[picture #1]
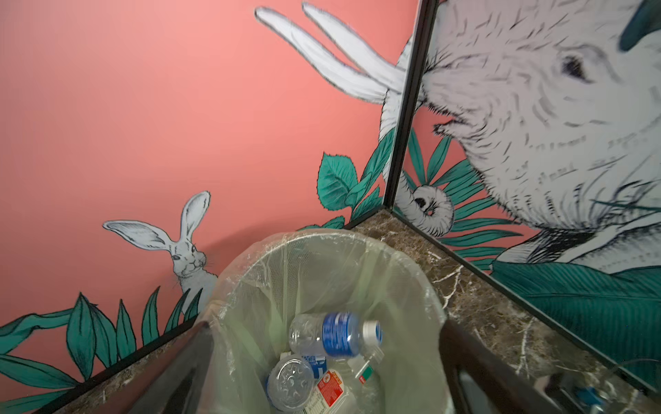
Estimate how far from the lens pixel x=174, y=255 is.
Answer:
Looking through the camera, pixel x=174, y=255 is about 18.9 inches away.
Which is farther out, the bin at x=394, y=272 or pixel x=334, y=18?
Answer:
Seen from the camera, of the bin at x=394, y=272 and pixel x=334, y=18 the further one is pixel x=334, y=18.
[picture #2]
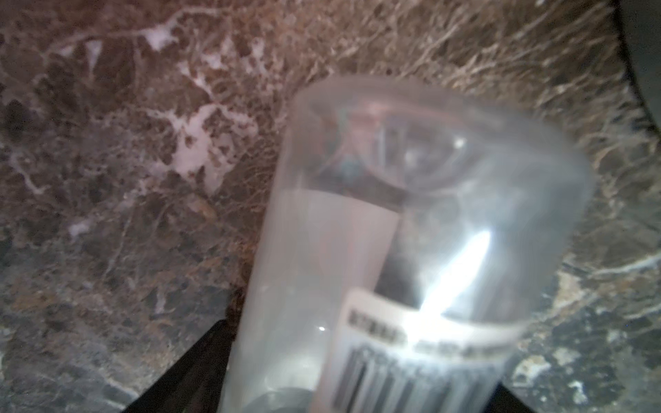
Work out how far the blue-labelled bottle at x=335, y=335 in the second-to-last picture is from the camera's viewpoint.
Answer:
The distance from the camera to the blue-labelled bottle at x=335, y=335 in the second-to-last picture is 14.6 inches.
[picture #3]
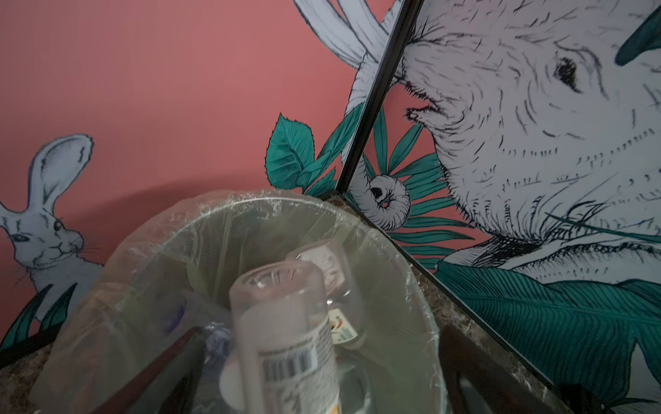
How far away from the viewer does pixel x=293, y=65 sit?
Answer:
Along the camera's viewing axis, pixel x=293, y=65 is 16.9 inches out.
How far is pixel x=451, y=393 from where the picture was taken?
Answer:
The camera depth at pixel x=451, y=393 is 3.6 inches.
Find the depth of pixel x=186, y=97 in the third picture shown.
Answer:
Pixel x=186, y=97 in the third picture shown has a depth from the camera of 13.0 inches.
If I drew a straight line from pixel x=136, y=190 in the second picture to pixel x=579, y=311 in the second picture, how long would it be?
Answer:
In the real scene, pixel x=136, y=190 in the second picture and pixel x=579, y=311 in the second picture are separated by 7.1 inches, point to point.
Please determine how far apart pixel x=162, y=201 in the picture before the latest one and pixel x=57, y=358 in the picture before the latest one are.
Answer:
Pixel x=57, y=358 in the picture before the latest one lies at a distance from pixel x=162, y=201 in the picture before the latest one of about 3.4 inches.
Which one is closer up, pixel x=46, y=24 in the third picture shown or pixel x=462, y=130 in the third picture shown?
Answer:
Weighing pixel x=46, y=24 in the third picture shown against pixel x=462, y=130 in the third picture shown for camera distance, the nearer is pixel x=46, y=24 in the third picture shown.
